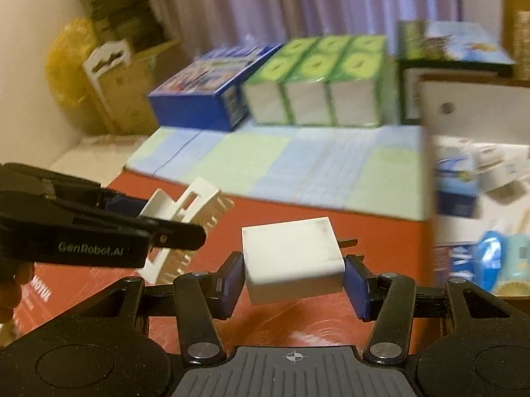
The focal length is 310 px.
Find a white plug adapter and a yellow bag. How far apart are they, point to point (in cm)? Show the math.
White plug adapter: pixel (291, 256), depth ≈ 13.7 cm
Yellow bag: pixel (70, 65), depth ≈ 121.0 cm
Difference in the image plane ≈ 132.0 cm
Depth difference = 121.0 - 13.7 = 107.3 cm
Distance = √(difference in the image plane² + depth difference²) = √(132.0² + 107.3²) = 170.1 cm
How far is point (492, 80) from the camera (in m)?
0.362
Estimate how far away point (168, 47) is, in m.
1.202
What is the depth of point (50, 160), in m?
1.394
